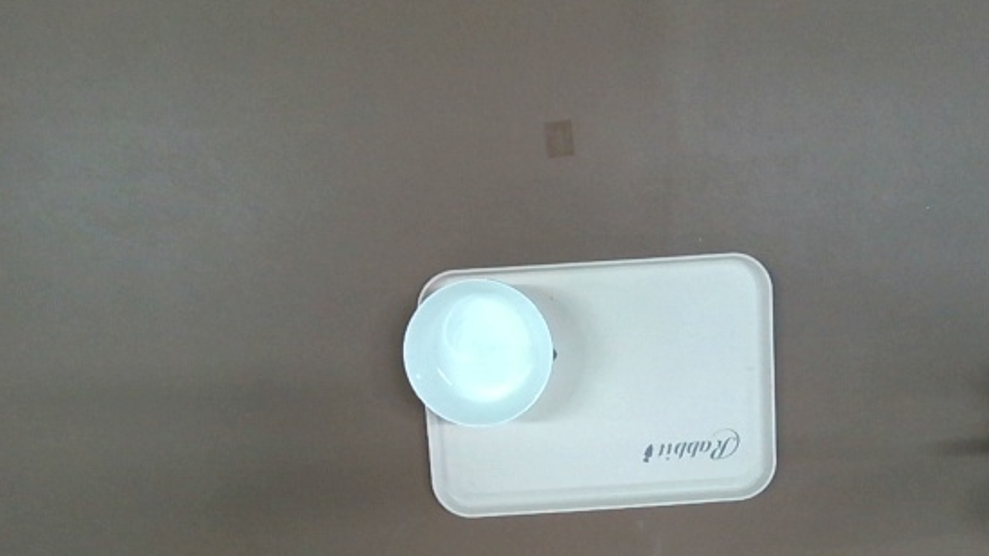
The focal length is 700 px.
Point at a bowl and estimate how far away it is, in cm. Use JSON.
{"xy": [478, 340], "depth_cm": 59.1}
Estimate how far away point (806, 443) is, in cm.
62.1
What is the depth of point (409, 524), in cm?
62.6
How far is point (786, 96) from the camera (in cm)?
58.6
